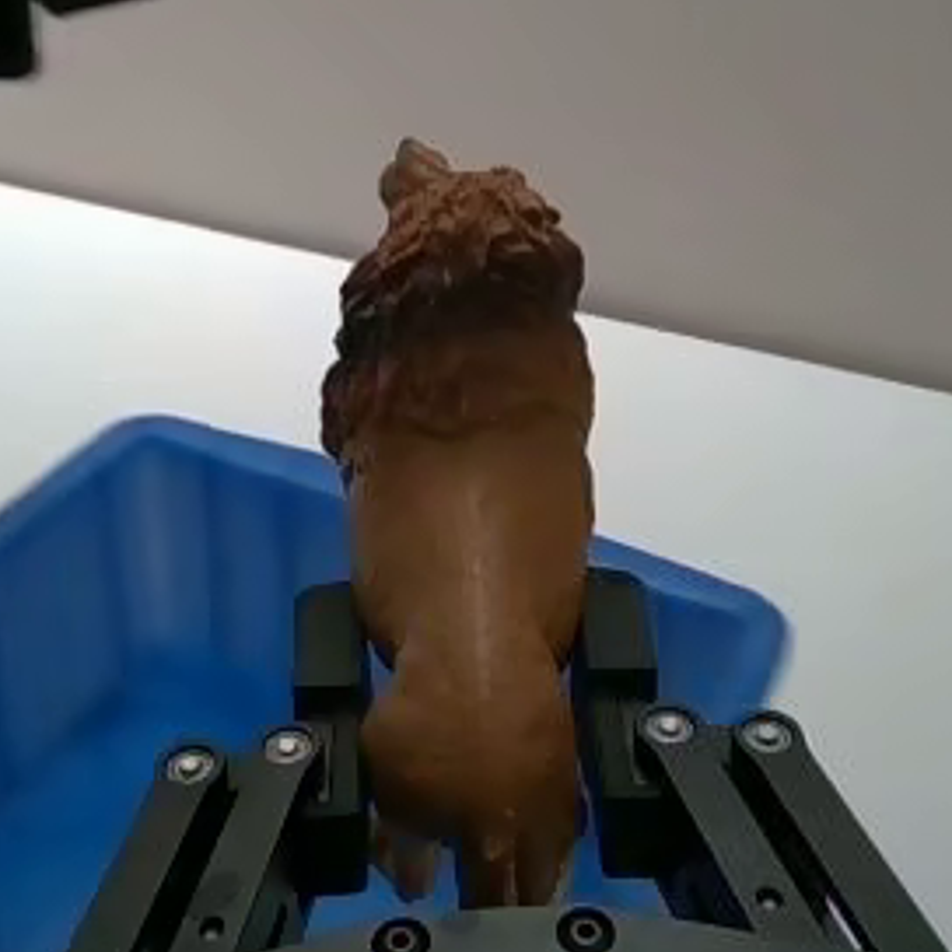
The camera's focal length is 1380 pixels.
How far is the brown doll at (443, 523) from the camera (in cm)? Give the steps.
Physical span ≈ 2.9 cm
Opposite edges: (351, 523), (593, 523)
Span in pixels = 593 − 351 = 242 px
Distance from the camera = focal length × physical span ÷ span in pixels = 1380 × 2.9 ÷ 242 = 16.5 cm
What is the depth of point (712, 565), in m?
0.431
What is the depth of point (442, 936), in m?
0.113
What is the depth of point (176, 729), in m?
0.358
